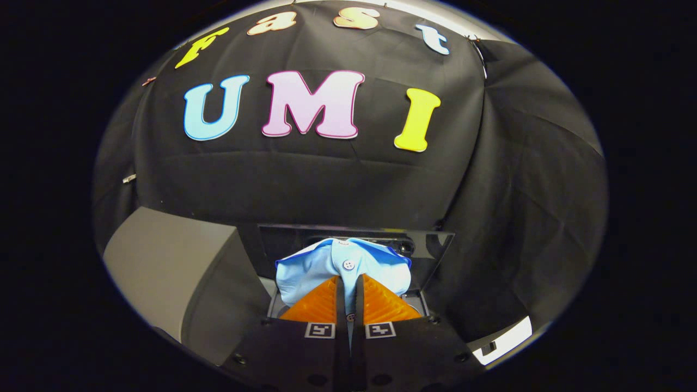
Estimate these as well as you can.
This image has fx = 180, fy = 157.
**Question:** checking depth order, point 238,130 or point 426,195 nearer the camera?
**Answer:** Point 238,130 is closer to the camera.

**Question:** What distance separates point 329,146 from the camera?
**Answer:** About 69.4 centimeters.

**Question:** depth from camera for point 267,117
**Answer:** The depth is 58.5 centimeters.

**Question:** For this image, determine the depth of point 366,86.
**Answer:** It's about 57.0 centimeters away.

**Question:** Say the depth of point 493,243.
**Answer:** That's 66.0 centimeters.

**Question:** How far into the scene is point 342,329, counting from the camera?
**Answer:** Roughly 6.6 centimeters.

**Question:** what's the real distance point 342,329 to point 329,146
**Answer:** I'd say 71.8 centimeters.

